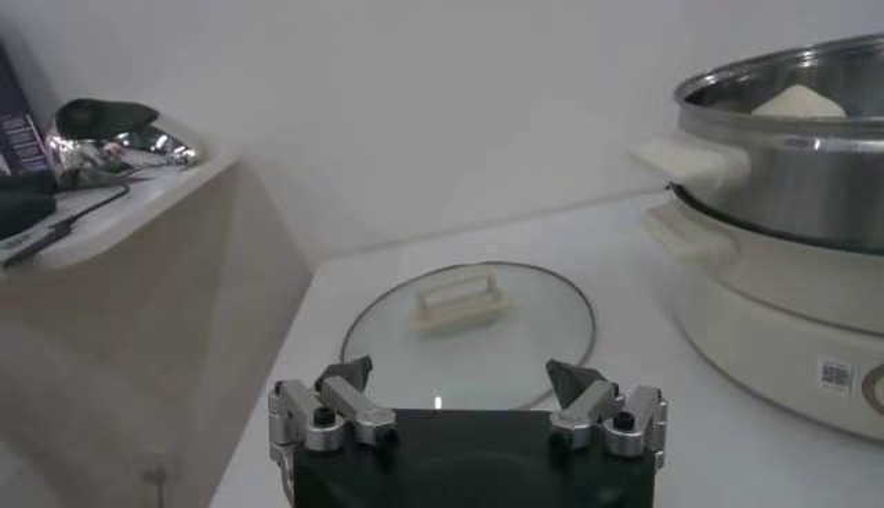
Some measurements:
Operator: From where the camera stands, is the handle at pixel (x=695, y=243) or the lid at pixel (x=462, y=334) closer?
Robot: The handle
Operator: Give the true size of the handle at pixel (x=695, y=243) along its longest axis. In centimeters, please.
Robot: About 7.7 cm
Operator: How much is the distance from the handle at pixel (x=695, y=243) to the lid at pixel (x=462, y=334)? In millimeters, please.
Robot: About 255 mm
